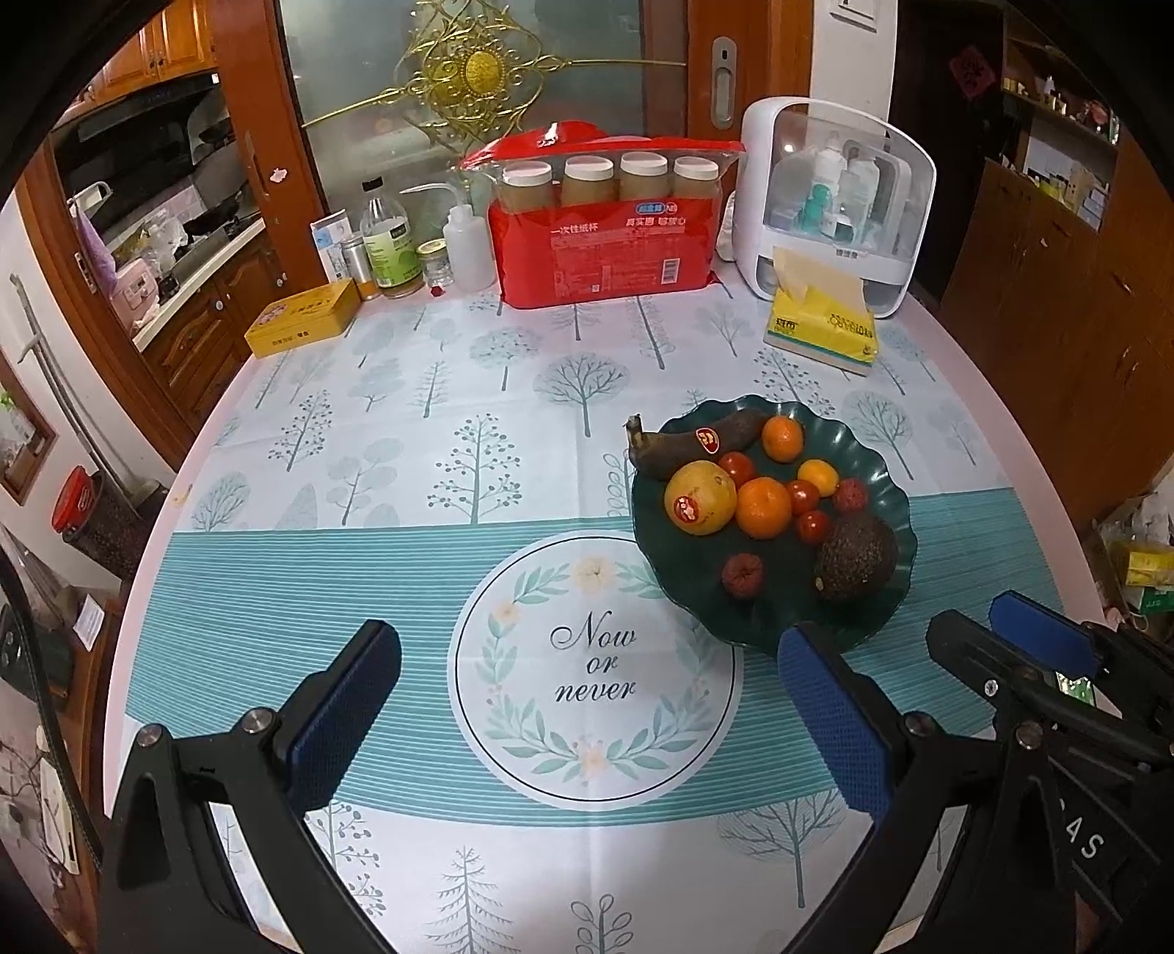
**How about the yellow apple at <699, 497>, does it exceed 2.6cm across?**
yes

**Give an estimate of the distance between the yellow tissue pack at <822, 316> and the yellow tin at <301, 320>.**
69.4cm

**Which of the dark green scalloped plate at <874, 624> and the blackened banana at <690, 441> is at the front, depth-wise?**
the dark green scalloped plate

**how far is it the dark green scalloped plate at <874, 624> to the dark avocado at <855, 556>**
5.5cm

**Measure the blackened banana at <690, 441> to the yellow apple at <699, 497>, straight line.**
5.8cm

